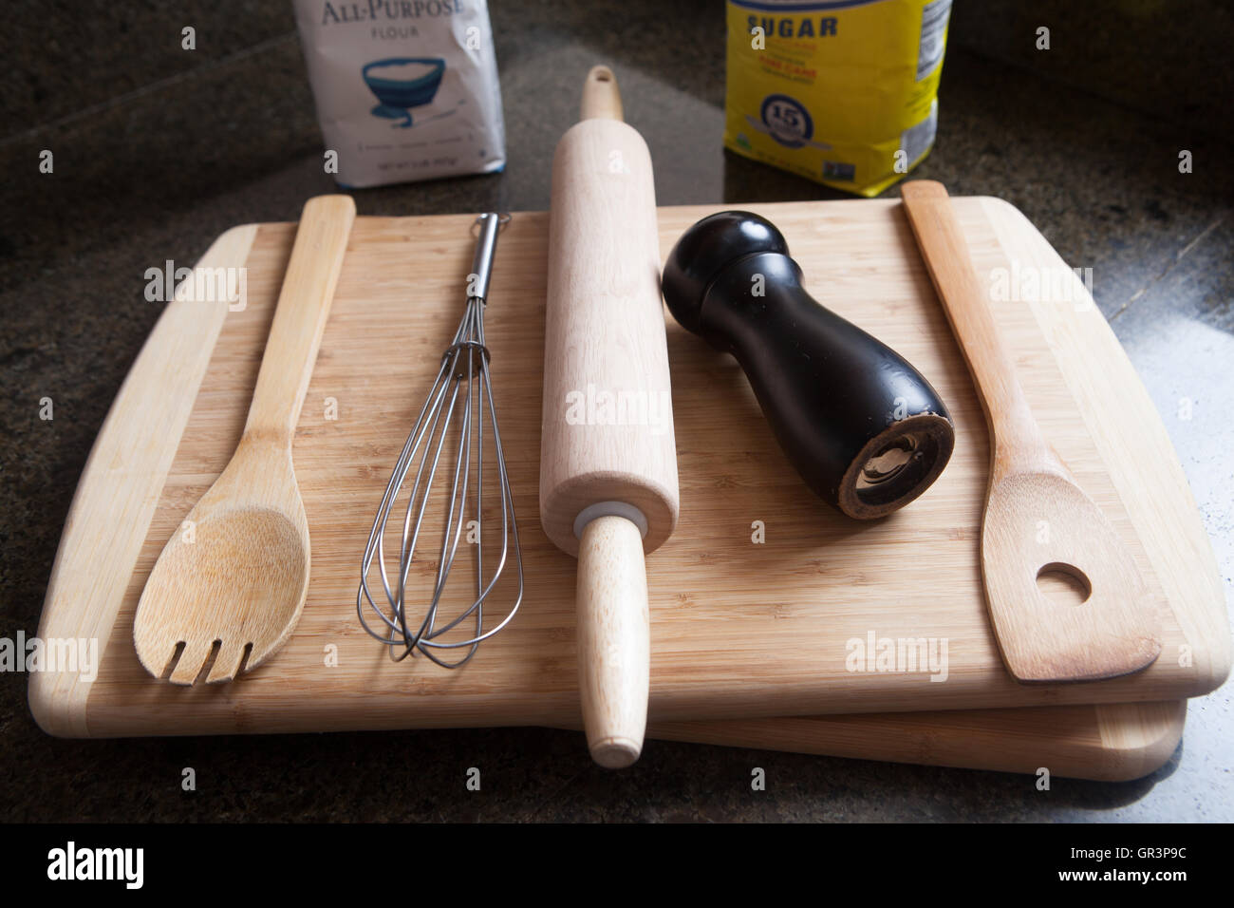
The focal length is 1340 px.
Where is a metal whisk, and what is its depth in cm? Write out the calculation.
Position in the image: (422, 450)
Opposite edges: (422, 650), (493, 217)
Apparent span = √((493 − 422)² + (650 − 217)²) = 439 px
Physical span ≈ 18.8 cm
Distance = focal length × physical span / apparent span = 1340 × 18.8 / 439 = 57.4 cm
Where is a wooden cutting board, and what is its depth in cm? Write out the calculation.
Position in the image: (714, 553)
Opposite edges: (74, 509), (1188, 492)
Apparent span = √((1188 − 74)² + (509 − 492)²) = 1114 px
Physical span ≈ 45.9 cm
Distance = focal length × physical span / apparent span = 1340 × 45.9 / 1114 = 55.2 cm
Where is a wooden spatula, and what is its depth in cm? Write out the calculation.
Position in the image: (1035, 500)
Opposite edges: (920, 180), (1097, 677)
Apparent span = √((1097 − 920)² + (677 − 180)²) = 528 px
Physical span ≈ 20.7 cm
Distance = focal length × physical span / apparent span = 1340 × 20.7 / 528 = 52.5 cm
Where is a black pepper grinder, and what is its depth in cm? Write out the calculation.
Position in the image: (810, 367)
Opposite edges: (686, 231), (921, 493)
Apparent span = √((921 − 686)² + (493 − 231)²) = 352 px
Physical span ≈ 14.0 cm
Distance = focal length × physical span / apparent span = 1340 × 14.0 / 352 = 53.3 cm
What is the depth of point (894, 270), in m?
0.651
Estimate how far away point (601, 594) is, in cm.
47.9
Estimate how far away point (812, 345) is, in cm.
53.6
